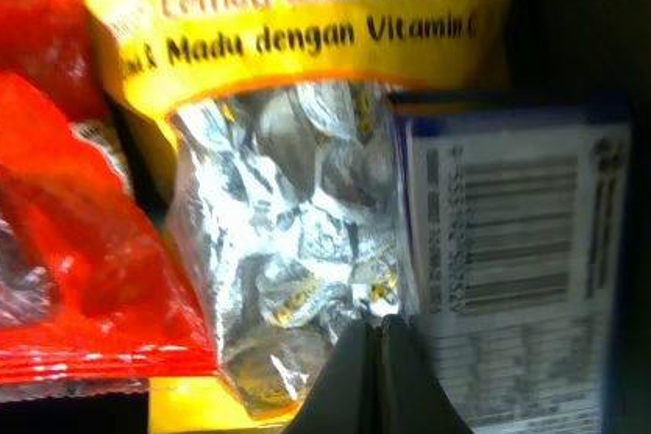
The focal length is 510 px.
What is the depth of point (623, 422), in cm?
9.3
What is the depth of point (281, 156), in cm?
9.8
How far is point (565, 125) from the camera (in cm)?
7.2
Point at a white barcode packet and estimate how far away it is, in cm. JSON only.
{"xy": [514, 172], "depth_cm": 7.4}
